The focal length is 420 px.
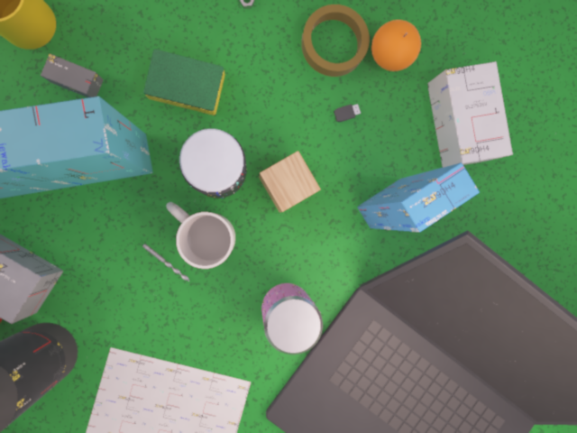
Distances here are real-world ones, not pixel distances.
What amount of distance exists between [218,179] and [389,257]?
11.69 inches

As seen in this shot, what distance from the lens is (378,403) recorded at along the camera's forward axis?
0.625 m

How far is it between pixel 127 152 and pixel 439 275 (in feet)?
1.329

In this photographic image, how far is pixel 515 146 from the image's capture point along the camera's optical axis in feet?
2.169

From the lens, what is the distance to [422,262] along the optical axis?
0.510 meters

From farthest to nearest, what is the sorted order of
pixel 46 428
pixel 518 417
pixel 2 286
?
pixel 518 417 → pixel 46 428 → pixel 2 286

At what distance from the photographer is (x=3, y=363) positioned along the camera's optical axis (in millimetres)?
449

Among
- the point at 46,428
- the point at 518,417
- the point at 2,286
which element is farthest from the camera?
the point at 518,417

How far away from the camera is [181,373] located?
612mm

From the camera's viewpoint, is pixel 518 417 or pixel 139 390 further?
pixel 518 417

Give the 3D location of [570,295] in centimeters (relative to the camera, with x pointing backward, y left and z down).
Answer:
(-66.8, -45.3, 12.7)

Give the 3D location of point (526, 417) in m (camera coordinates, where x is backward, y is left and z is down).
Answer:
(-0.647, -0.370, 0.313)

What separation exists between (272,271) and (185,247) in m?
0.135

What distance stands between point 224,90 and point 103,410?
0.501 meters

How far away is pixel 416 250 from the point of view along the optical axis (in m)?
0.645

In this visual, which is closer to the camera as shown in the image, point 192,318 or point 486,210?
point 192,318

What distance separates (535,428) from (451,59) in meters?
0.600

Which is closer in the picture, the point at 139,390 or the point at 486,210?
the point at 139,390

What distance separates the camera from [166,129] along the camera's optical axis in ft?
2.008

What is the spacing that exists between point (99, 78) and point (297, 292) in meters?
0.411

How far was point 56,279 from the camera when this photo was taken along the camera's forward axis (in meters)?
0.589

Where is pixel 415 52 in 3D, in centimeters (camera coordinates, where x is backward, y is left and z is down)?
(-59.2, -18.1, -23.3)

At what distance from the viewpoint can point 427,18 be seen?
0.649 metres
